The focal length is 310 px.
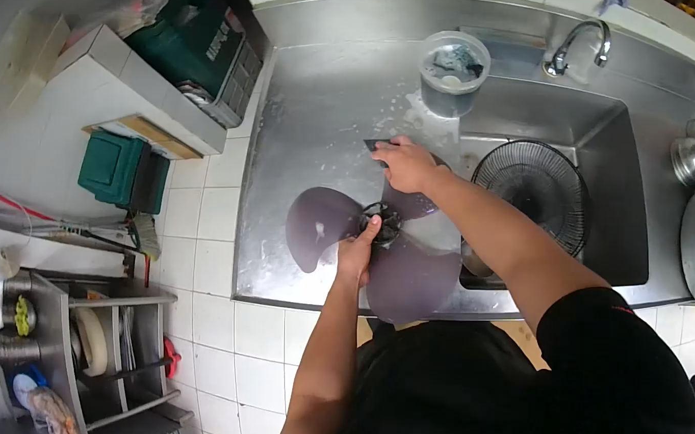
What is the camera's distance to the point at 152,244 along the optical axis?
151.4 cm

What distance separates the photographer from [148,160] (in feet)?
4.66

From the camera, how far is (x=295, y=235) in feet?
2.02

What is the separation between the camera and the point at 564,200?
2.757 ft

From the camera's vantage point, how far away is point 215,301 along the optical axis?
1452 mm

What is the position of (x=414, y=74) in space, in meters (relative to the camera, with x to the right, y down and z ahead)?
(0.153, -0.347, 0.692)

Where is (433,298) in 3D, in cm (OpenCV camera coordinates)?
(15.3, 14.9, 53.9)

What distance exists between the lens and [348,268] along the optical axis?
1.775 feet

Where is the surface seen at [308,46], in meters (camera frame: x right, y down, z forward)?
(-0.118, -0.454, 0.750)

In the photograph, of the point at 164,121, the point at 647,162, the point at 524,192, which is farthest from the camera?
the point at 164,121

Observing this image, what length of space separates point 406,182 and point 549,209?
2.033ft

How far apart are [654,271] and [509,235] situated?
0.54 m

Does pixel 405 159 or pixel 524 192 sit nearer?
pixel 405 159

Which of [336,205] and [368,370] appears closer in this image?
[336,205]

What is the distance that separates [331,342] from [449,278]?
0.25 meters

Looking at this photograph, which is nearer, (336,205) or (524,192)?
(336,205)

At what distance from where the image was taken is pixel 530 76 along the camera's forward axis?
671 mm

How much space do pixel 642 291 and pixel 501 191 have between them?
0.54 meters

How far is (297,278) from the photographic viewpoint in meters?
0.64

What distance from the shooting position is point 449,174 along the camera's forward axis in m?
0.47

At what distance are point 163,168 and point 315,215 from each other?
1419mm

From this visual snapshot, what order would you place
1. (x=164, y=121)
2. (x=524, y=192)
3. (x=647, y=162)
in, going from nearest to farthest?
(x=647, y=162)
(x=524, y=192)
(x=164, y=121)

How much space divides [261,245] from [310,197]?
0.490ft
